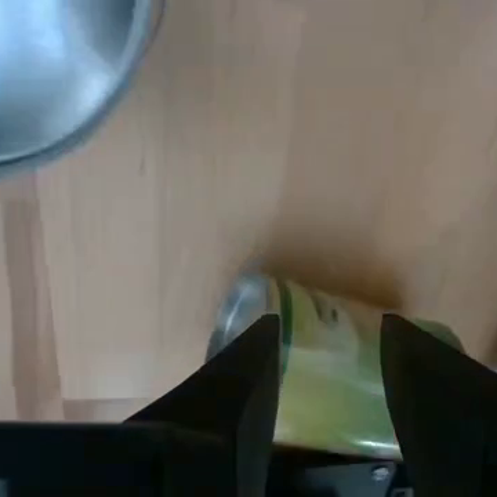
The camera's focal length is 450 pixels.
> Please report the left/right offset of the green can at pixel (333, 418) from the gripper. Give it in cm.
Right by 0.7 cm.
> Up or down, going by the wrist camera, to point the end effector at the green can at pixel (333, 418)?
Down.
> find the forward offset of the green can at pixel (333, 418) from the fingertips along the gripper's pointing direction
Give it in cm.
Approx. 3.9 cm.
